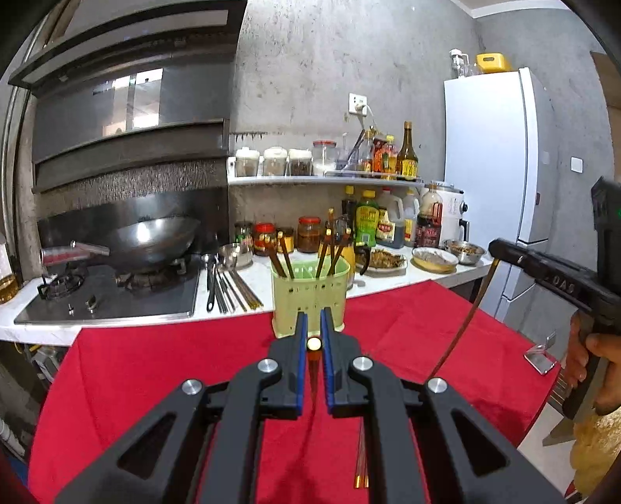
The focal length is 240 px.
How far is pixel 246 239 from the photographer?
828mm

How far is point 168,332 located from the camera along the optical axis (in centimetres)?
41.5

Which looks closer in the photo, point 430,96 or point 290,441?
point 290,441

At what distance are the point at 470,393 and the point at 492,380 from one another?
0.067 meters

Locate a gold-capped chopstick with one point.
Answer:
[314, 372]

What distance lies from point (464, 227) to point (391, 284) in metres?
0.582

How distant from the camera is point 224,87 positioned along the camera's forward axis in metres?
0.636

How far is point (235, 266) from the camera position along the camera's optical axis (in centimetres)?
74.6

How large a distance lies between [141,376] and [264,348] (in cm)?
23.4

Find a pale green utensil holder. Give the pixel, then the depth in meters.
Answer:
[312, 289], 0.410 meters

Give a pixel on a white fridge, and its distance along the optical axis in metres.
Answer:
(491, 153), 0.802 metres

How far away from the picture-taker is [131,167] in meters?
0.649

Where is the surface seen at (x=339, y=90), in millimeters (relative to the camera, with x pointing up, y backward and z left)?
(661, -818, -119)

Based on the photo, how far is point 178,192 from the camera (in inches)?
29.44

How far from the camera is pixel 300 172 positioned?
79.0 cm

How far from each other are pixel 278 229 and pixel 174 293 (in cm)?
46.4

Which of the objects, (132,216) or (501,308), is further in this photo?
(501,308)

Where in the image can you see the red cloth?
(155, 368)

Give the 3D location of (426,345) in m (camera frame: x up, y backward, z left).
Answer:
(-0.181, -0.406, -0.227)

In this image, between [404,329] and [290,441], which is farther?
[404,329]

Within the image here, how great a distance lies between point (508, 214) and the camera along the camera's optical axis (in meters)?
0.775
